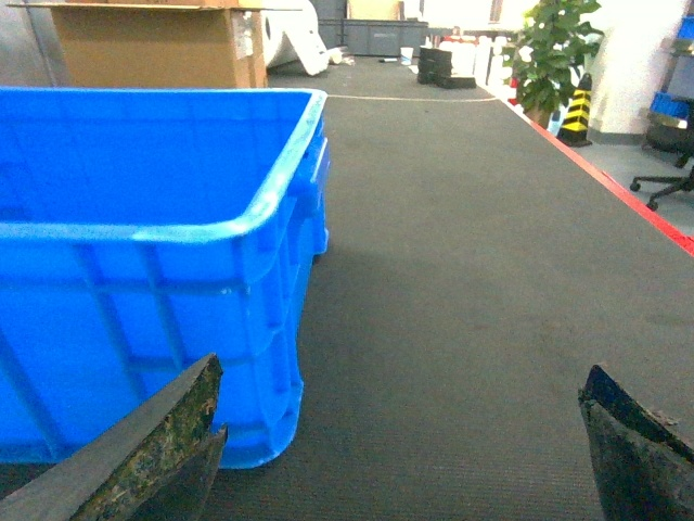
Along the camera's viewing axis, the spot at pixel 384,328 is 38.8 cm out.
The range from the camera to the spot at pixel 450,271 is 47.6 cm.
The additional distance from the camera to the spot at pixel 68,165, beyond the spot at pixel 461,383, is 15.1 cm.
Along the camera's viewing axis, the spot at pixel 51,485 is 6.1 cm out.
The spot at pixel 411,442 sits 28.7 cm from the camera.
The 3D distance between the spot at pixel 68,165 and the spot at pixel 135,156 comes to 8.0 cm.
